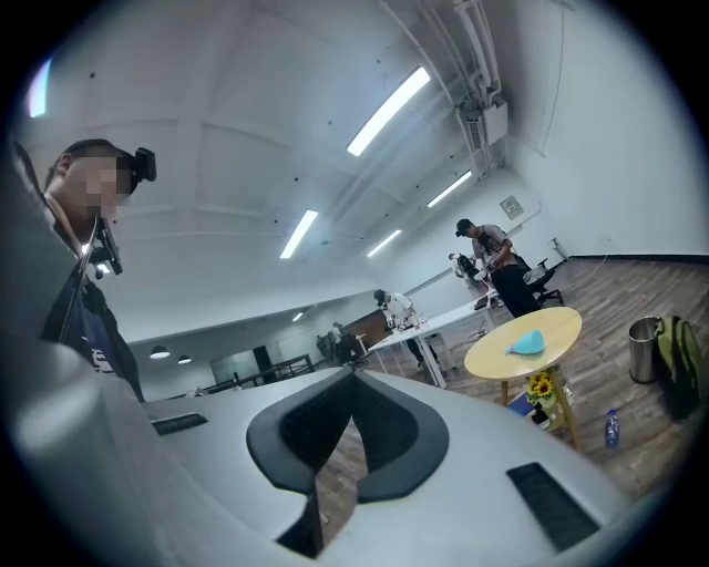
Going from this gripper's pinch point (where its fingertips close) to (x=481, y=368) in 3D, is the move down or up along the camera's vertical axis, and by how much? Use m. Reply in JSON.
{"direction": "down", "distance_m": 0.373}

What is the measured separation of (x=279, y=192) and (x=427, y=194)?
378.6cm

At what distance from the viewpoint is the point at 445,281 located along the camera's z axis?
5.360m

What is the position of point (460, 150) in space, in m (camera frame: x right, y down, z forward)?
(2.725, -3.360, 3.136)

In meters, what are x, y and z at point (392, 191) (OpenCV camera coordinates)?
(1.043, -2.383, 3.969)

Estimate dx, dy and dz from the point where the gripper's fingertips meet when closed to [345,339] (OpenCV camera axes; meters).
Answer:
(-0.234, 1.786, 5.142)

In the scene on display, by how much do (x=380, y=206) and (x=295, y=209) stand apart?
233.1 cm

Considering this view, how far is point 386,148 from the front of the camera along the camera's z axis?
104.33 inches

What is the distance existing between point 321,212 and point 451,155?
3.654m

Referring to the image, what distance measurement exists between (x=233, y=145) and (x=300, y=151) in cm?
109.9

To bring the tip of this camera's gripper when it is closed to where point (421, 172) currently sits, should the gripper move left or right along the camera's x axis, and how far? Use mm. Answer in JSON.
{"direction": "right", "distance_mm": 1758}

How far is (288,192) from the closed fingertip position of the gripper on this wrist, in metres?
3.744

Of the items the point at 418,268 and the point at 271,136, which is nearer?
the point at 271,136

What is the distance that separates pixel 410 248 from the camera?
603.4cm

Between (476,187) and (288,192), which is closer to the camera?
(288,192)

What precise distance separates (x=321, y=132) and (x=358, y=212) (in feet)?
7.648

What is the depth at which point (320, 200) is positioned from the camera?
365.8 centimetres

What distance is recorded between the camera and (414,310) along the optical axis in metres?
2.954

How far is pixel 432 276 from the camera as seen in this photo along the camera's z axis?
560.5 centimetres

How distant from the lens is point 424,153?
3050 mm

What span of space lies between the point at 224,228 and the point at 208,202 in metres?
0.795

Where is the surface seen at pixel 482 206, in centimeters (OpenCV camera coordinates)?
(404.9, -237.7, 418.6)

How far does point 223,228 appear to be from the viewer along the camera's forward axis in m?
3.071

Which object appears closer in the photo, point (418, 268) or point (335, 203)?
point (335, 203)

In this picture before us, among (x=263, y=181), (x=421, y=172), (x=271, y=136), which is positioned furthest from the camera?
(x=421, y=172)

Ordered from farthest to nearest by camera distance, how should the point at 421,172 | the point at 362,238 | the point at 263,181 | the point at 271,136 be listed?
the point at 362,238 > the point at 421,172 > the point at 263,181 > the point at 271,136

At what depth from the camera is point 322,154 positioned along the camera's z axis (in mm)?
2569
